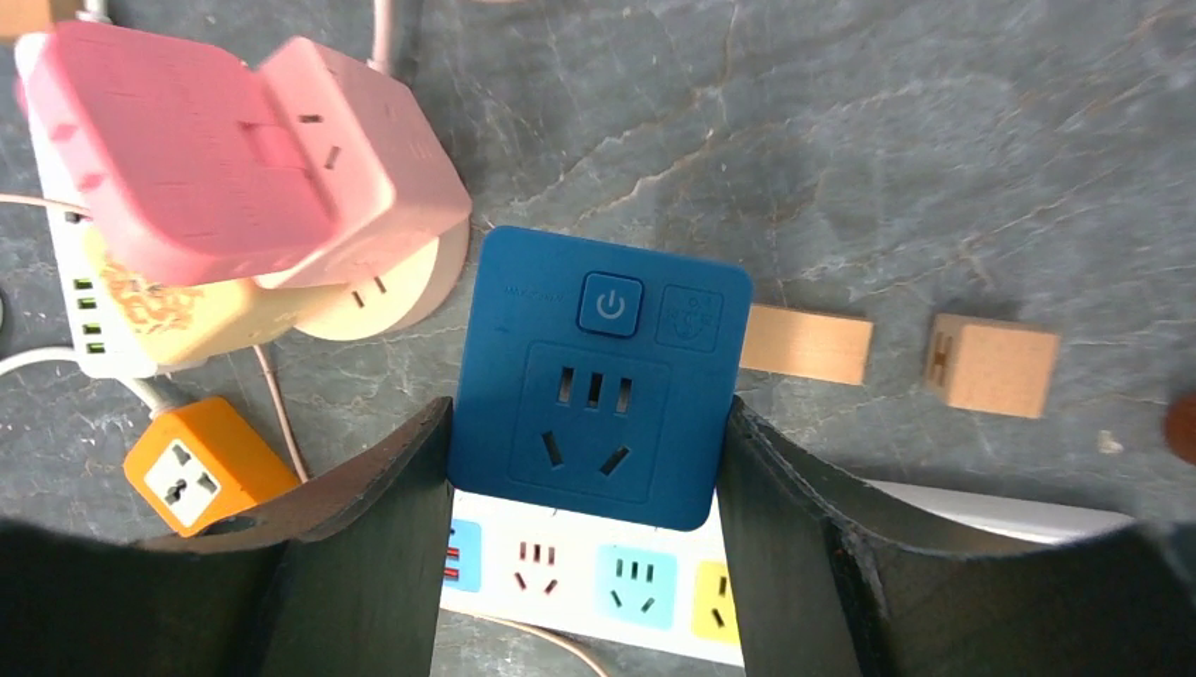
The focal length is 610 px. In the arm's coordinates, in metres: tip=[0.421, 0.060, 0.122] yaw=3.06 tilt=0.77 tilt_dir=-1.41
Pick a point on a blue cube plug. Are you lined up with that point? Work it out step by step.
Blue cube plug: at (608, 323)
Going straight down, the gripper lands at: (588, 409)
Gap right in the image ~ 0.008 m
Gap up in the image ~ 0.023 m
Image right, in the arm's axes = (cos(yaw), sin(yaw)) = (cos(3.06), sin(3.06)) = (-0.997, 0.082)
Image up, in the arm's axes = (-sin(yaw), cos(yaw)) = (-0.082, -0.997)
Move = gap right * image right + gap up * image up = 0.008 * (-0.997, 0.082) + 0.023 * (-0.082, -0.997) = (-0.010, -0.022) m
Target = tip + move = (0.421, 0.060) + (-0.010, -0.022) = (0.411, 0.038) m
Length of the move = sqrt((-0.010)**2 + (-0.022)**2) = 0.024 m
Lined up (within 0.02 m)? 0.024 >= 0.02, so no
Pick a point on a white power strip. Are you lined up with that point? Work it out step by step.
White power strip: at (533, 560)
Going straight down, the gripper lands at: (588, 409)
Gap right in the image ~ -0.046 m
Gap up in the image ~ -0.092 m
Image right, in the arm's axes = (cos(yaw), sin(yaw)) = (cos(3.06), sin(3.06)) = (-0.997, 0.082)
Image up, in the arm's axes = (-sin(yaw), cos(yaw)) = (-0.082, -0.997)
Move = gap right * image right + gap up * image up = -0.046 * (-0.997, 0.082) + (-0.092) * (-0.082, -0.997) = (0.053, 0.088) m
Target = tip + move = (0.421, 0.060) + (0.053, 0.088) = (0.474, 0.148) m
Length of the move = sqrt(0.053**2 + 0.088**2) = 0.103 m
Lined up (within 0.02 m)? 0.103 >= 0.02, so no
